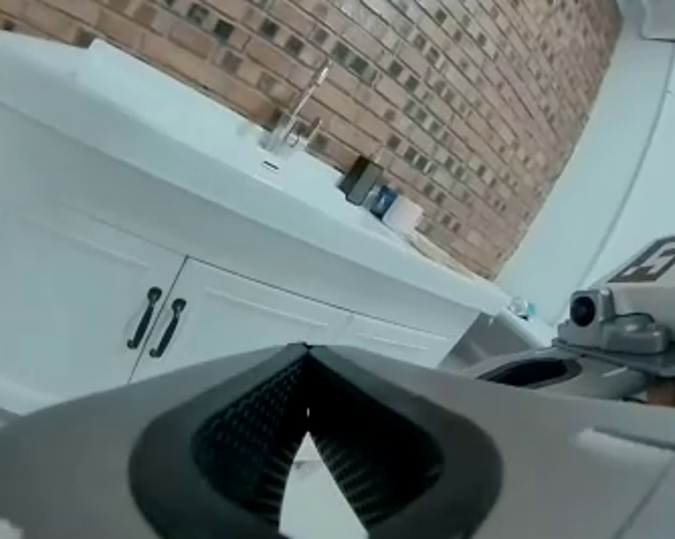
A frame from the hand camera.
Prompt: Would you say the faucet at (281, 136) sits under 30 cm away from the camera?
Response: no

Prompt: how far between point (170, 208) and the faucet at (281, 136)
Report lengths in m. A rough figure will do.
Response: approximately 0.46 m

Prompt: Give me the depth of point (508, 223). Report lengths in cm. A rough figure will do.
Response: approximately 139 cm

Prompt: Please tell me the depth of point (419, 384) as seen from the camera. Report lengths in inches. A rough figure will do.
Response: approximately 3 in

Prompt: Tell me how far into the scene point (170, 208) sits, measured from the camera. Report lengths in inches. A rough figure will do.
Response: approximately 13 in

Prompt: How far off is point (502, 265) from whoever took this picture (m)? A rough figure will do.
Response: approximately 1.56 m

